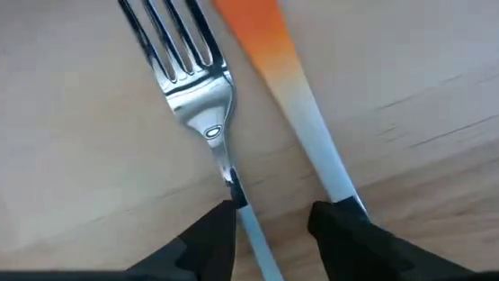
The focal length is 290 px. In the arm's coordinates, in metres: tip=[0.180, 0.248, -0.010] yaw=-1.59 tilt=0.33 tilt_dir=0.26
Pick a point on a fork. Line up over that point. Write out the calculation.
Fork: pixel (200, 99)
Spot straight below the gripper: (281, 216)
Error right in the image ≈ -0.028 m
Error up in the image ≈ 0.042 m
Image right, in the arm's axes = (cos(yaw), sin(yaw)) = (cos(-1.59), sin(-1.59)) = (-0.019, -1.000)
Image up, in the arm's axes = (-sin(yaw), cos(yaw)) = (1.000, -0.019)
Move = error right × image right + error up × image up = -0.028 × (-0.019, -1.000) + 0.042 × (1.000, -0.019) = (0.043, 0.027) m
Goal = tip + move = (0.180, 0.248) + (0.043, 0.027) = (0.223, 0.275) m
Distance to move = √(0.043² + 0.027²) = 0.051 m
Lined up already (within 0.02 m)? 0.051 ≥ 0.02, so no
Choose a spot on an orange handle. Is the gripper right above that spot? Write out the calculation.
Orange handle: pixel (273, 62)
Spot straight below the gripper: (281, 216)
Error right in the image ≈ -0.002 m
Error up in the image ≈ 0.055 m
Image right, in the arm's axes = (cos(yaw), sin(yaw)) = (cos(-1.59), sin(-1.59)) = (-0.019, -1.000)
Image up, in the arm's axes = (-sin(yaw), cos(yaw)) = (1.000, -0.019)
Move = error right × image right + error up × image up = -0.002 × (-0.019, -1.000) + 0.055 × (1.000, -0.019) = (0.055, 0.001) m
Goal = tip + move = (0.180, 0.248) + (0.055, 0.001) = (0.235, 0.249) m
Distance to move = √(0.055² + 0.001²) = 0.055 m
Lined up (within 0.02 m)? 0.055 ≥ 0.02, so no
